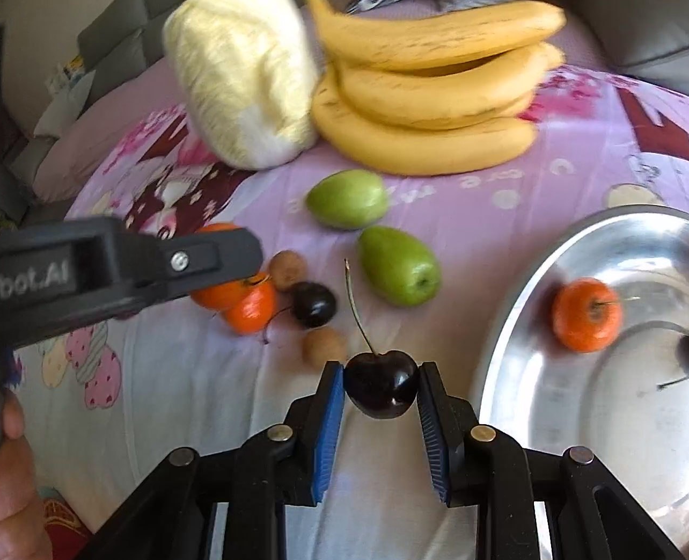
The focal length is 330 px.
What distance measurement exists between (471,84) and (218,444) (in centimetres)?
27.8

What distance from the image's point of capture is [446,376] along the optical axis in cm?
15.6

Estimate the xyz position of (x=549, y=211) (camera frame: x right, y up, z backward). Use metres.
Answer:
(0.128, 0.044, -0.175)

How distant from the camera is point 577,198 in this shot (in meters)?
0.173

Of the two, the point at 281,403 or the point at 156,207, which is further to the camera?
the point at 156,207

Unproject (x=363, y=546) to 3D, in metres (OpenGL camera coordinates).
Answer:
(0.006, -0.131, -0.124)

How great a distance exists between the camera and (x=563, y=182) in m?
0.184

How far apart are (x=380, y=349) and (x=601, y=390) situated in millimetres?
124

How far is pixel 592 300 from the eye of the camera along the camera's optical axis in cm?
12.0

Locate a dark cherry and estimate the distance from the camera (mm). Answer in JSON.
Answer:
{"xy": [382, 385], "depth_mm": 107}

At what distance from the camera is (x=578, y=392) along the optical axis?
0.129m

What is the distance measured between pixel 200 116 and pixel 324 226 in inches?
5.11

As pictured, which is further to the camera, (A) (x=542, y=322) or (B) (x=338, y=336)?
(B) (x=338, y=336)

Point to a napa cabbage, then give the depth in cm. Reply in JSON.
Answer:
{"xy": [245, 72], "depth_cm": 17.4}

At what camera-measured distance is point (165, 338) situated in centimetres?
22.7

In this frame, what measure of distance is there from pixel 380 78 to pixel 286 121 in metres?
0.071

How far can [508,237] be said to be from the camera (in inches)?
7.00

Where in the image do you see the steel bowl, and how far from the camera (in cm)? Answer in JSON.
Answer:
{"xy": [521, 389], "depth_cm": 13.5}

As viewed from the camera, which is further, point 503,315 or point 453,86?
point 453,86

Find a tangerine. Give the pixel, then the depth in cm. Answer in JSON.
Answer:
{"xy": [586, 315], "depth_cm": 12.0}

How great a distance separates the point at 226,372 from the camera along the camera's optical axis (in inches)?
7.73
